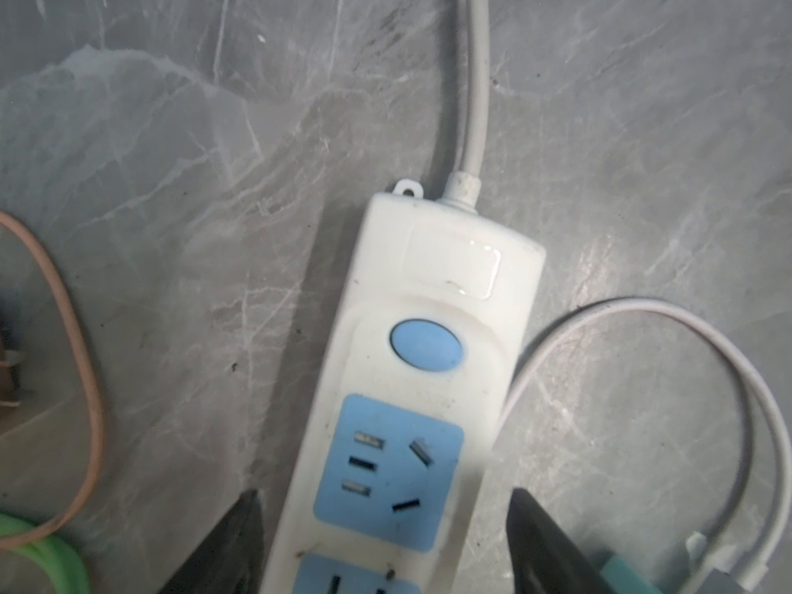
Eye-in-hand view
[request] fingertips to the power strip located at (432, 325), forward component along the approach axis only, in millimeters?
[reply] 26 millimeters
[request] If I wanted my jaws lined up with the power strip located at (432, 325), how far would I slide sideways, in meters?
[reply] 0.012 meters right
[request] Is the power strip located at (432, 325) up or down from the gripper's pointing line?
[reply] up
